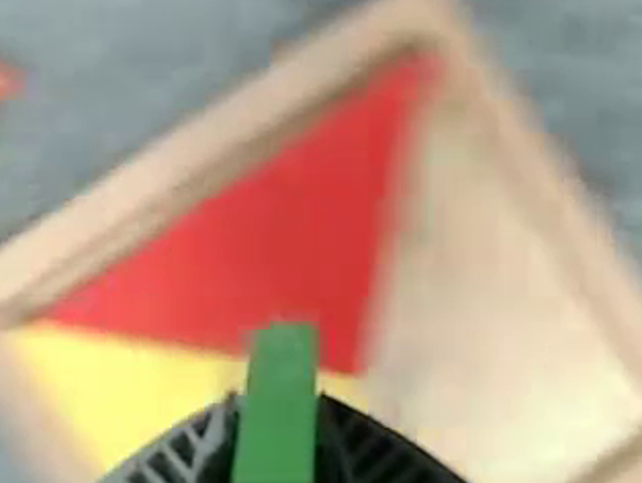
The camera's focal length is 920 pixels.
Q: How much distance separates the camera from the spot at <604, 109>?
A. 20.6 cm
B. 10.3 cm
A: A.
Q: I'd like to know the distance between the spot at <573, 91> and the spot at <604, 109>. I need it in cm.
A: 0.8 cm.
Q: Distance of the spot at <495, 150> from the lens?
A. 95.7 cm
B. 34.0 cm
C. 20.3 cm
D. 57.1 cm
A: C.
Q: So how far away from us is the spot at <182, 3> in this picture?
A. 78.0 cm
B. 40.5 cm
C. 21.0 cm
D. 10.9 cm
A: C.
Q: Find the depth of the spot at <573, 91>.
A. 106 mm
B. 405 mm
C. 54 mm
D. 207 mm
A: D.
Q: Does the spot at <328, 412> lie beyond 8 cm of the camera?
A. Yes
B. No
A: A.
